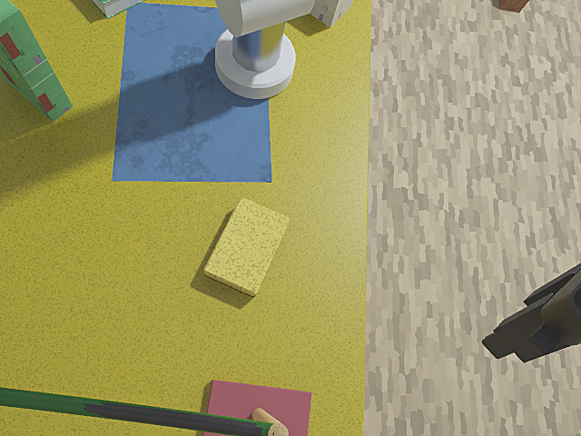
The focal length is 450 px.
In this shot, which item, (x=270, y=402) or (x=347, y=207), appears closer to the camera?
(x=270, y=402)

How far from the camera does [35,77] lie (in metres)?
0.55

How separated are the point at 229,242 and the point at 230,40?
313 millimetres

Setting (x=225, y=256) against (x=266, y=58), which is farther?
(x=266, y=58)

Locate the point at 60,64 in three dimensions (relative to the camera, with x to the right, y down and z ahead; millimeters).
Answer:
(-338, -226, 659)

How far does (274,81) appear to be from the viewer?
65.9 centimetres

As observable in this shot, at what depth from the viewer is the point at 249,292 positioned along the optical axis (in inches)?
22.03

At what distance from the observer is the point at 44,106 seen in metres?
0.59

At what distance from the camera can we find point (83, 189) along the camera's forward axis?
600mm

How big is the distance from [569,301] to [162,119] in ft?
1.82

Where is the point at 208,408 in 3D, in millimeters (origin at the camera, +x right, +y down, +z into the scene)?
(-95, 219, 518)

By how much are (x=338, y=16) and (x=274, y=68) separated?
6.94 inches

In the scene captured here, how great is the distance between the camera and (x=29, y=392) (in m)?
0.35

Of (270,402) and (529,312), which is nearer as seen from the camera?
(529,312)

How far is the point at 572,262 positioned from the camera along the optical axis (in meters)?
1.52

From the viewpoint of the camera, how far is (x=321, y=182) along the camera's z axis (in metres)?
0.65

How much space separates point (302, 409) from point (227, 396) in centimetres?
9.0
